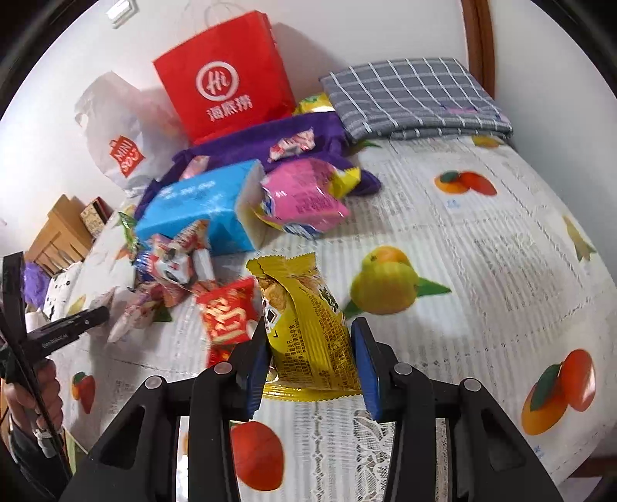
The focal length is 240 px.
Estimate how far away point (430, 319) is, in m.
0.15
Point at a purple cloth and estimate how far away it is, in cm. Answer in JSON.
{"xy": [249, 143], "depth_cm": 40.7}
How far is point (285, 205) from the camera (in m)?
0.18
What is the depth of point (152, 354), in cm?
17.6
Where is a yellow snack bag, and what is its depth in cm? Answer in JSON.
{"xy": [309, 340], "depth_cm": 9.8}
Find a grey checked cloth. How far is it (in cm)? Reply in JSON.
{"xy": [397, 98], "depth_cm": 33.3}
